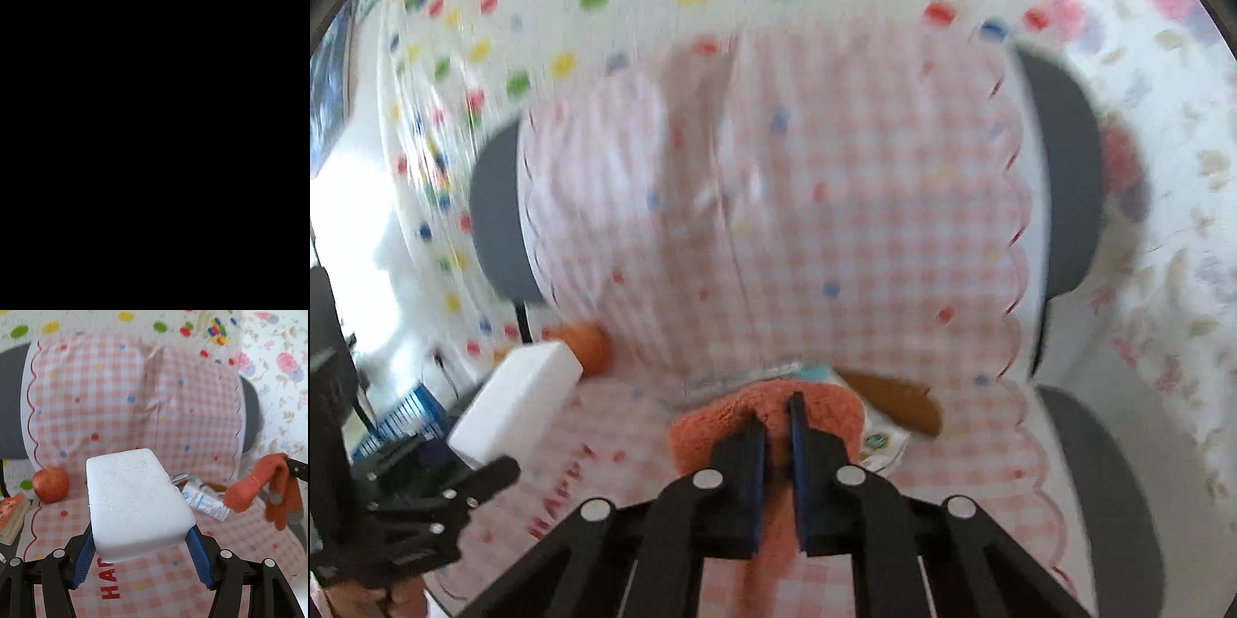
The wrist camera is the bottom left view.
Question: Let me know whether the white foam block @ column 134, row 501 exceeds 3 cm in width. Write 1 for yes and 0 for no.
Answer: 1

